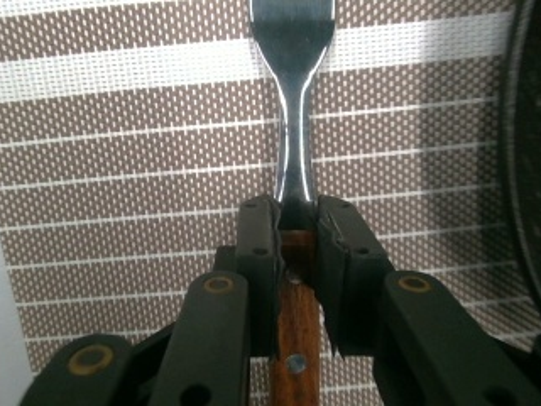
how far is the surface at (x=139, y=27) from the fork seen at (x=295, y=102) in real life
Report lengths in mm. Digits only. 51
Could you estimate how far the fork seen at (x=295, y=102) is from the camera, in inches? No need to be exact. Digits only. 3
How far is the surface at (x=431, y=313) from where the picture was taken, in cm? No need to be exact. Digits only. 6
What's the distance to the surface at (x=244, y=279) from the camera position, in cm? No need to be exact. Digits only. 7
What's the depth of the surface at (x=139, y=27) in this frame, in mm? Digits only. 101
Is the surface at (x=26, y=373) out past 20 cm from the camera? no
